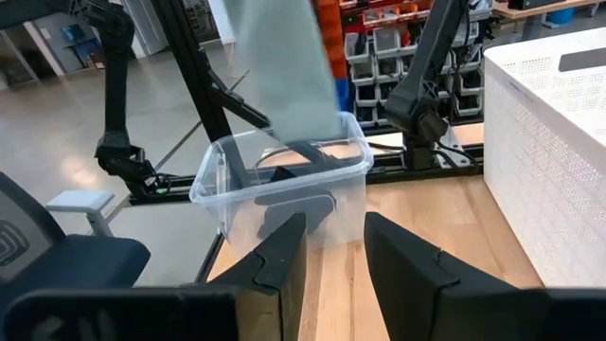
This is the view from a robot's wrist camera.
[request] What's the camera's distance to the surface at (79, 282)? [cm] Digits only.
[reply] 98.5
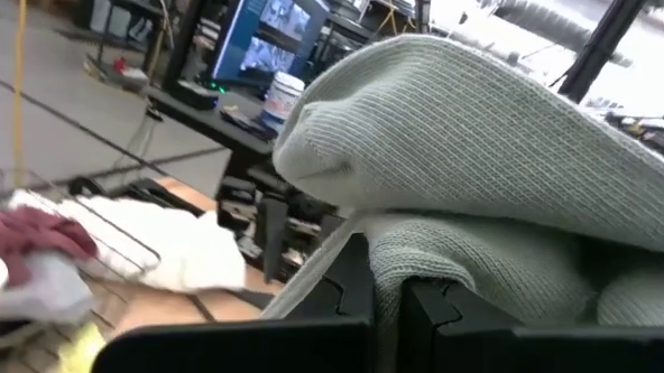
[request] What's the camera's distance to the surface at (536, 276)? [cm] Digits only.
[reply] 8.9
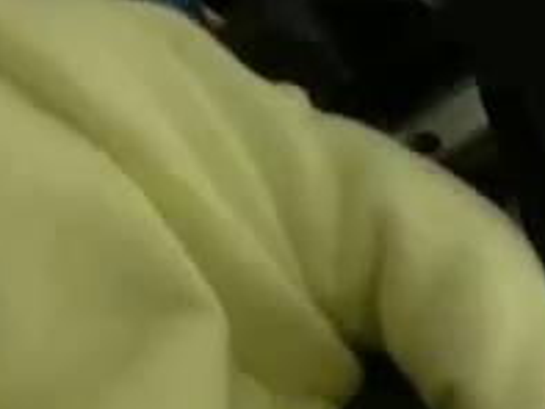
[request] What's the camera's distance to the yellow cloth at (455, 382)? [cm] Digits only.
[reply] 8.0
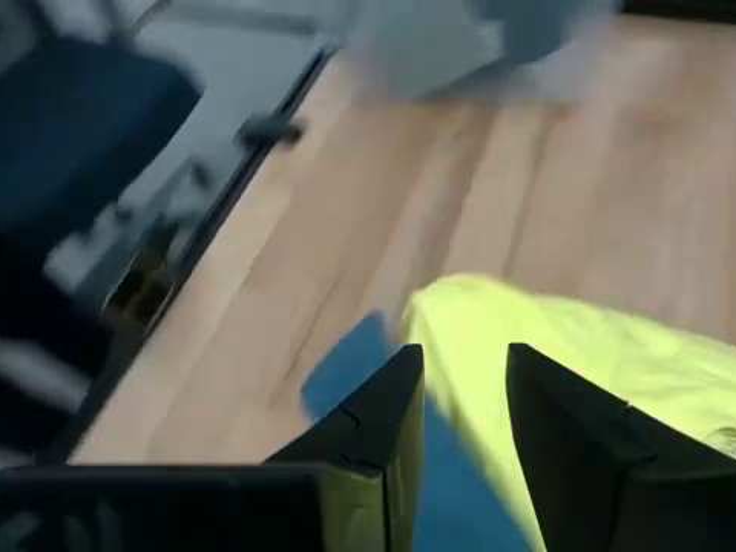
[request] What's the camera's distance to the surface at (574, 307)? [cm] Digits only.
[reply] 26.1
